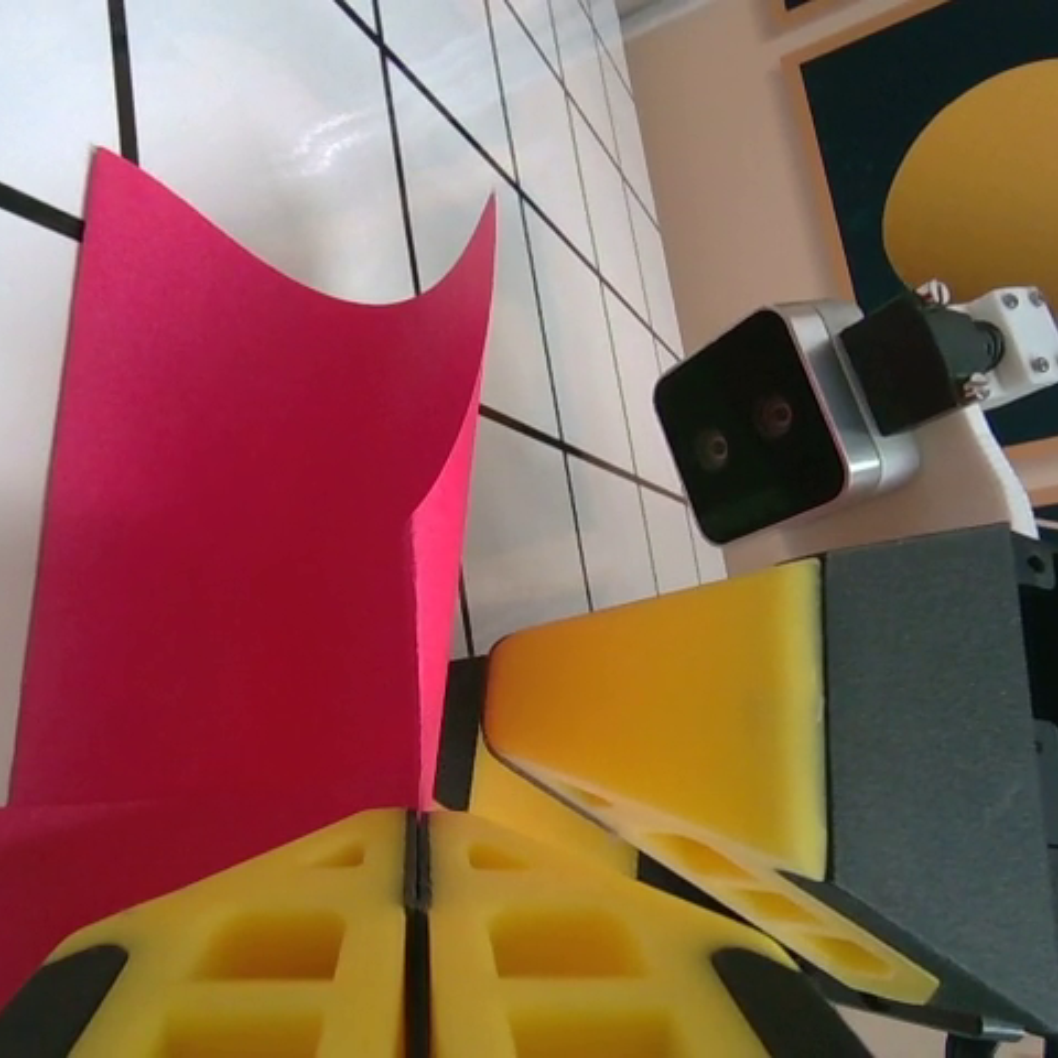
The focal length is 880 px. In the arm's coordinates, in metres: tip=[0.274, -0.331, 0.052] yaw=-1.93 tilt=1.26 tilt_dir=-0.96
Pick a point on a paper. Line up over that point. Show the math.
Paper: at (241, 638)
Spot straight below the gripper: (151, 865)
Offset right in the picture ≈ 0.010 m
Offset up in the picture ≈ 0.033 m
Picture right, in the arm's axes = (cos(yaw), sin(yaw)) = (cos(-1.93), sin(-1.93)) = (-0.352, -0.936)
Picture up, in the arm's axes = (-sin(yaw), cos(yaw)) = (0.936, -0.352)
Move = offset right × picture right + offset up × picture up = 0.010 × (-0.352, -0.936) + 0.033 × (0.936, -0.352) = (0.027, -0.021) m
New position = tip + move = (0.274, -0.331) + (0.027, -0.021) = (0.301, -0.352) m
Distance to move = √(0.027² + (-0.021)²) = 0.034 m
Lined up before the move (within 0.02 m)? 0.034 ≥ 0.02, so no
